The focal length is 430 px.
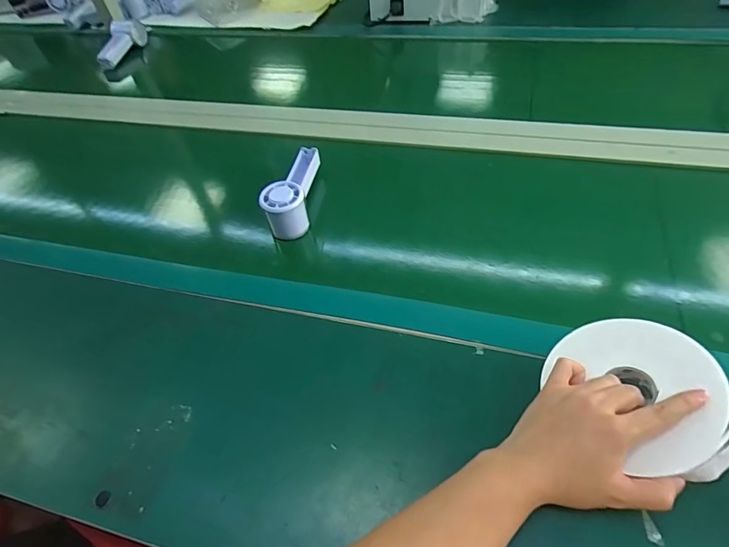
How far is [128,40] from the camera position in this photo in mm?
1011

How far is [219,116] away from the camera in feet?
5.128

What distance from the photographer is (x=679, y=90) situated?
5.030 ft

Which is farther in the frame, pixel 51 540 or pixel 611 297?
pixel 51 540

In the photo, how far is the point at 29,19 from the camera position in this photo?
1249 millimetres

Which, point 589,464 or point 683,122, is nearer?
point 589,464

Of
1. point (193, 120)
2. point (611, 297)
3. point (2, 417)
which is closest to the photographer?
point (611, 297)

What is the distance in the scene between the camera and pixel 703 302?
1.532 ft

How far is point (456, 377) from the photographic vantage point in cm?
72.6

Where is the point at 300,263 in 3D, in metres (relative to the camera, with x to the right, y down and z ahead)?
(-0.092, -0.015, 0.624)

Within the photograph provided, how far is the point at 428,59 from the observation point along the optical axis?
1.062 m

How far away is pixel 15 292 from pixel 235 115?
1.036 m

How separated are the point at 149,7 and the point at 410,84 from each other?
74.5cm

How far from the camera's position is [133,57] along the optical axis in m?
1.042

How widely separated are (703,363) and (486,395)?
38.6cm

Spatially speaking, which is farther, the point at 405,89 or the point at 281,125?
the point at 281,125

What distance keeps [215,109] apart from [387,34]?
774 mm

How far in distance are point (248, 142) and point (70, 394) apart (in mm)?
1177

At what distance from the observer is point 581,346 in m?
0.410

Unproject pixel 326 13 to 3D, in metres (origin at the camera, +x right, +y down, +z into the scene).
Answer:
(-0.097, -0.657, 1.093)

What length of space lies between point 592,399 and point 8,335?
1.024m

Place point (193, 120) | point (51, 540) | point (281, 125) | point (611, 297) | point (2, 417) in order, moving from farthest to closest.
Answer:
point (281, 125), point (193, 120), point (51, 540), point (2, 417), point (611, 297)

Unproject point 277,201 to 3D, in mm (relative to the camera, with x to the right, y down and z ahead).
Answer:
(-112, -93, 560)
